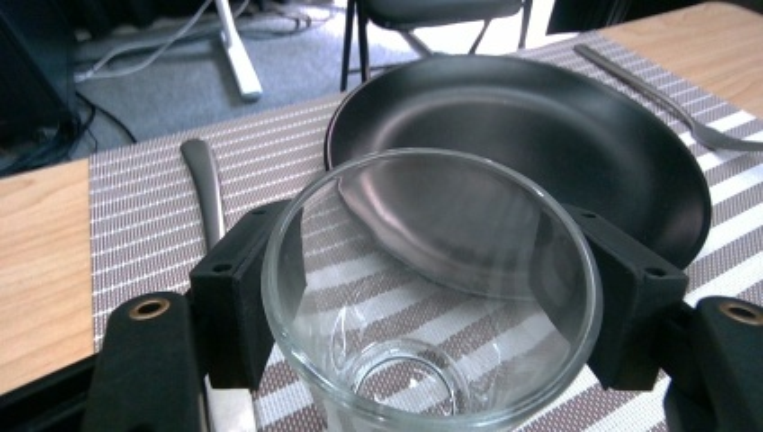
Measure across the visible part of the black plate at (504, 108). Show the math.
Real size: about 21.1 cm
Edge pixels: (353, 92), (709, 193)
Size in pixels = sqrt((709 - 353)^2 + (193 - 92)^2) = 370 px
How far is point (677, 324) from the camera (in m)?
0.070
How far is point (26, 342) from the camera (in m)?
0.176
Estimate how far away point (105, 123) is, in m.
1.294
